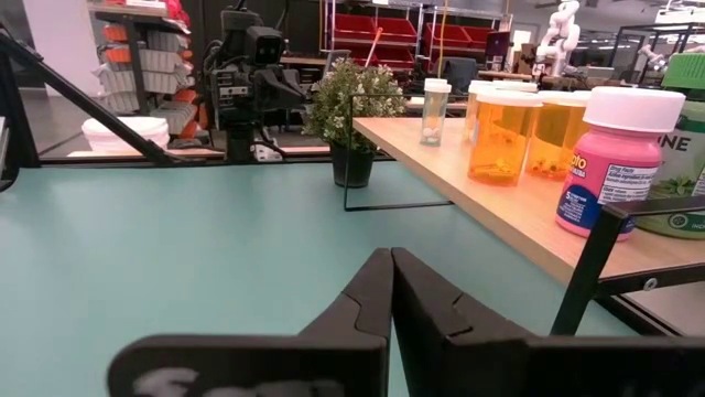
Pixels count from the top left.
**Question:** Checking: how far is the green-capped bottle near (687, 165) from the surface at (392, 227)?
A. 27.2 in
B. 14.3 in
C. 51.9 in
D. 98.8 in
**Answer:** B

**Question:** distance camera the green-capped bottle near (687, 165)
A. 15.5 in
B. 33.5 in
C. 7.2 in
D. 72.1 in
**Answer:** C

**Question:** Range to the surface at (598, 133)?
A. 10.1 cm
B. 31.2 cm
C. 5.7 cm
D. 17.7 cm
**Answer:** D

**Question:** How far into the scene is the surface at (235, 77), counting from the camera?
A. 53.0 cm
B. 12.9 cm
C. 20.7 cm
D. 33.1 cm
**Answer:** A

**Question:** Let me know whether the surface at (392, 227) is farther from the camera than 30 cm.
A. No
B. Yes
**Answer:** B

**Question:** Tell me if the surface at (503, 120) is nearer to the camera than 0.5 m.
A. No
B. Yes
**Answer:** B

